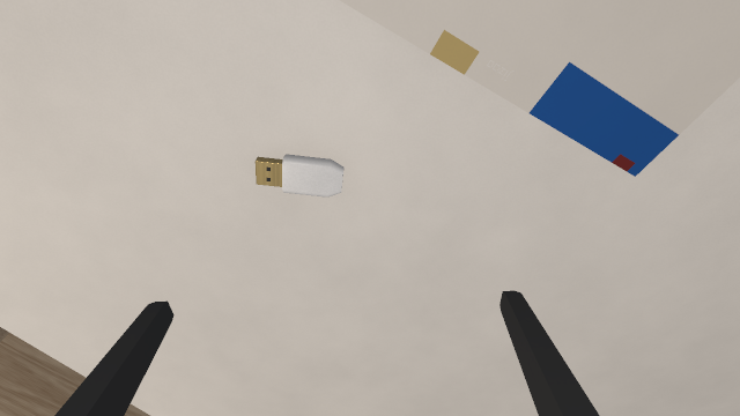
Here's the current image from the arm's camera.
Q1. Kindly provide the distance between pixel 197,153 and the USB stick near 301,175. Use centimeters.
A1. 4.8 cm

Q2. Compute the depth of the USB stick near 301,175 in camera coordinates. Use centimeters.
A2. 16.5 cm

Q3. Determine the distance from pixel 732,148 to pixel 709,220. Use centimeters.
A3. 4.0 cm

Q4. Which is more close to camera, pixel 663,105 or pixel 416,413?
A4. pixel 663,105

Q5. Pixel 657,75 — depth in centimeters?
A5. 14.8 cm

Q6. How far from the camera would you say pixel 276,365 is in centimeters?
A6. 25.5 cm

Q7. How far do you reckon pixel 416,413 is from pixel 657,75 in centimeters?
A7. 26.4 cm

